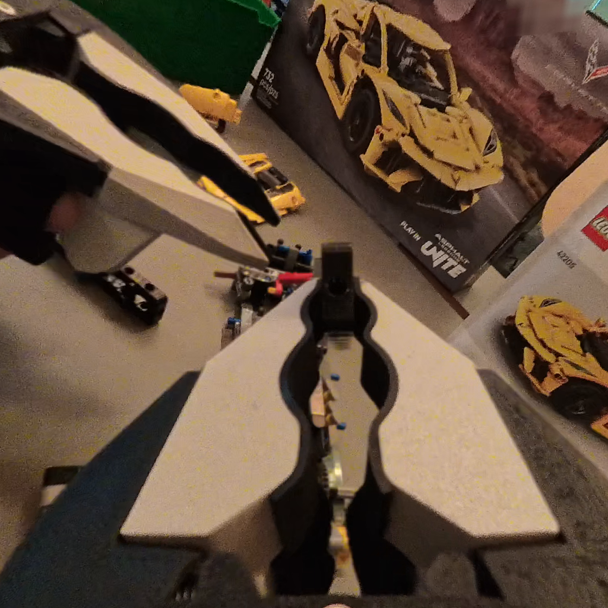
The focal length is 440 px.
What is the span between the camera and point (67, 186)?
0.16m

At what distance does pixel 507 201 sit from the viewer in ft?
1.42

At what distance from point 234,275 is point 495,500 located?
0.934 feet

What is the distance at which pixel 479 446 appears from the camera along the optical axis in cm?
7.3

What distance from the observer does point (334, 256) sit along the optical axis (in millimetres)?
113

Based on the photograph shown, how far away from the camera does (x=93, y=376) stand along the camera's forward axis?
0.807 ft

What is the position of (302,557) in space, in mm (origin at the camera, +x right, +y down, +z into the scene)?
(0, 130, 215)

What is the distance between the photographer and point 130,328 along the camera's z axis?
0.28m

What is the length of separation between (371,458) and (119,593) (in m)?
0.04

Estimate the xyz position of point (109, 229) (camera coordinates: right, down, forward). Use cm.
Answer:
(-7.2, -2.7, 17.6)

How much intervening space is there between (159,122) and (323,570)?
8.75 inches

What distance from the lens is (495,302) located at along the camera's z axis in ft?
1.25

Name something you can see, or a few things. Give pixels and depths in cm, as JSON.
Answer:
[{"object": "dark toy-car box", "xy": [432, 82], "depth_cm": 45.7}]

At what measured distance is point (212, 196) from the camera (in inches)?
6.70
